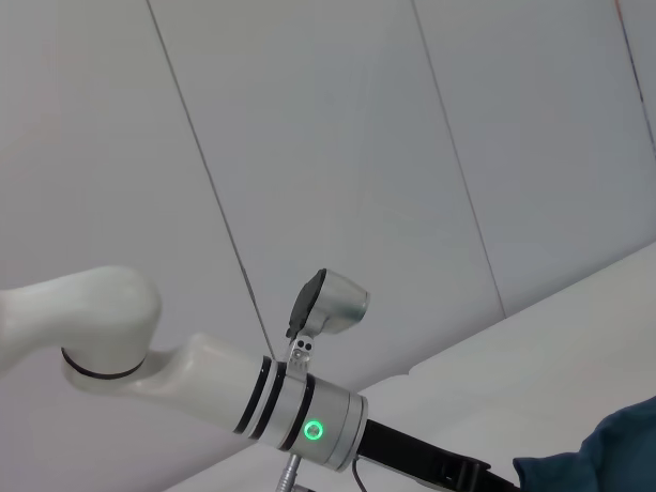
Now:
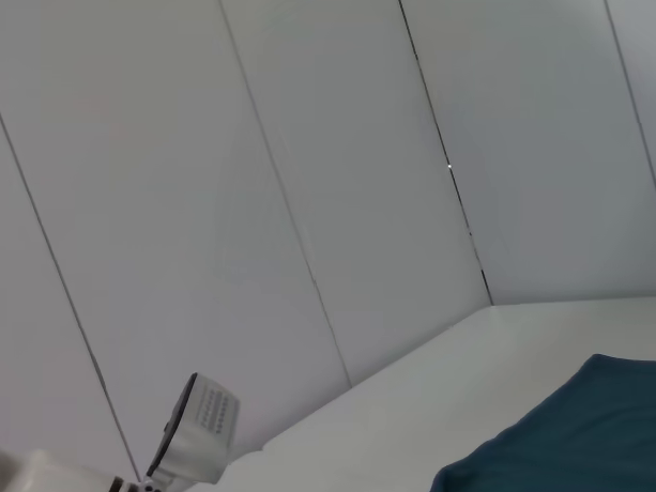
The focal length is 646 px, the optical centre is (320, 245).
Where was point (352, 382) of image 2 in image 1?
[508, 311]
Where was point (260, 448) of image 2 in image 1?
[406, 372]
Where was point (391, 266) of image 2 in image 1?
[558, 187]
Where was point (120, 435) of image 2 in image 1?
[269, 347]
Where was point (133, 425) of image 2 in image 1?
[281, 338]
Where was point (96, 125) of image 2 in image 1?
[247, 29]
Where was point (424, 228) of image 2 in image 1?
[600, 144]
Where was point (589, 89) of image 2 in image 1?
out of view
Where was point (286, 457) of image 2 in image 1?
[436, 382]
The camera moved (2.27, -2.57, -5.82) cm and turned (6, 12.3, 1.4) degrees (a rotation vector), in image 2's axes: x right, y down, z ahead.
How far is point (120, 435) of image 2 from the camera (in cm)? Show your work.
Same point in image 1: (269, 347)
Lens distortion: small
Corrected for the turn = (269, 347) rotated by (-6, -12.3, -1.4) degrees = (125, 427)
Disparity in y = 427 − 435 = -8 px, too small to triangulate
Depth ≈ 92.2 cm
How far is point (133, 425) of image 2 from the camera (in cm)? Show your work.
Same point in image 1: (281, 338)
Lens distortion: small
Corrected for the turn = (281, 338) rotated by (-6, -12.3, -1.4) degrees = (139, 416)
Disparity in y = 416 − 425 = -9 px, too small to triangulate
Depth ≈ 93.3 cm
